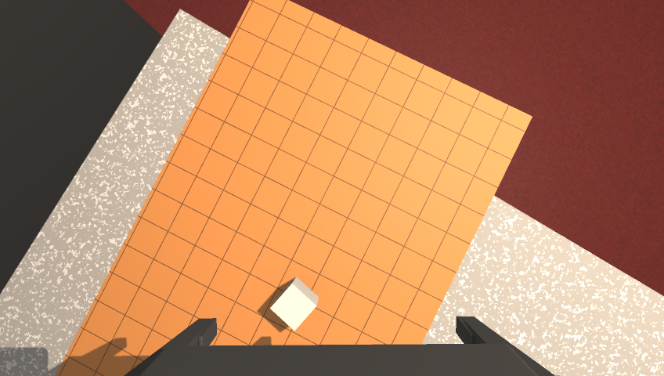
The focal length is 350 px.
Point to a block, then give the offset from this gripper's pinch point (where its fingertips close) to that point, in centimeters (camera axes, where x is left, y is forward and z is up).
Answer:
(295, 303), offset (3.7, 18.4, -5.0)

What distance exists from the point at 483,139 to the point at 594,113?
122.8 centimetres

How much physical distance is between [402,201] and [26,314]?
0.43 metres

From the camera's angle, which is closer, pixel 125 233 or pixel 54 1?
pixel 125 233

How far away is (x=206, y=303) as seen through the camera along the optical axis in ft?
1.25

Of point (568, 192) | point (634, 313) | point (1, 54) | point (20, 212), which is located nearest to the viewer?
point (634, 313)

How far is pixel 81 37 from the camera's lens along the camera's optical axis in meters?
0.57

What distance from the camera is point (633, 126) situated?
4.216 feet

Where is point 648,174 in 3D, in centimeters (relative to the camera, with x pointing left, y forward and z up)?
(-114.1, 127.6, 4.9)

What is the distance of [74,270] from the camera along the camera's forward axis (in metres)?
0.39

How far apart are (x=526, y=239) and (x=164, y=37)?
0.46 metres

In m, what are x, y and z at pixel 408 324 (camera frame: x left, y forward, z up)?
(-0.081, 0.374, -0.144)

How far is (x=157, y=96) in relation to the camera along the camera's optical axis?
0.40 meters

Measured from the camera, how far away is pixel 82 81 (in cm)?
62.0

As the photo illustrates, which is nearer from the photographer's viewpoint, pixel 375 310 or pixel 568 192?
pixel 375 310

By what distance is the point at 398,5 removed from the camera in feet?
4.36

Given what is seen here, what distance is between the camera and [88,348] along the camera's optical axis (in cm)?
38.2

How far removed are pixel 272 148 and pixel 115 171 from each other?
0.18 m
